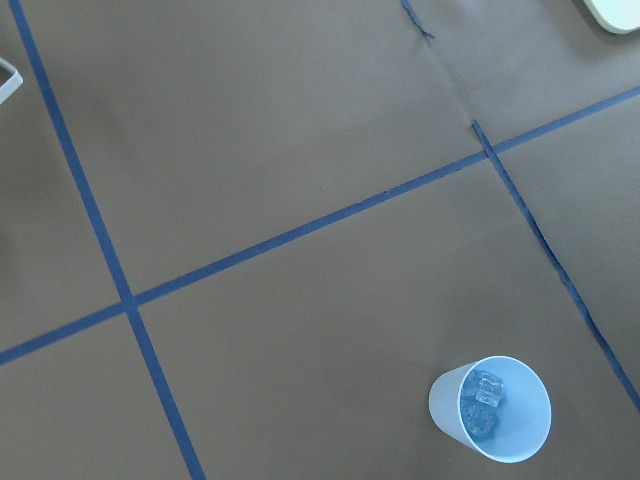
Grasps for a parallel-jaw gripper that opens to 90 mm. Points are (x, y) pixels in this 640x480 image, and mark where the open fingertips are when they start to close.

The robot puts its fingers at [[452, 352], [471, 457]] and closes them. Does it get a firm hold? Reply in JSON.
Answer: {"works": true}

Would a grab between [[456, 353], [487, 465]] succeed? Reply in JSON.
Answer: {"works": true}

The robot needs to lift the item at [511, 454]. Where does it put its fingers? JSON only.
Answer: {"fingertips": [[461, 457], [463, 351]]}

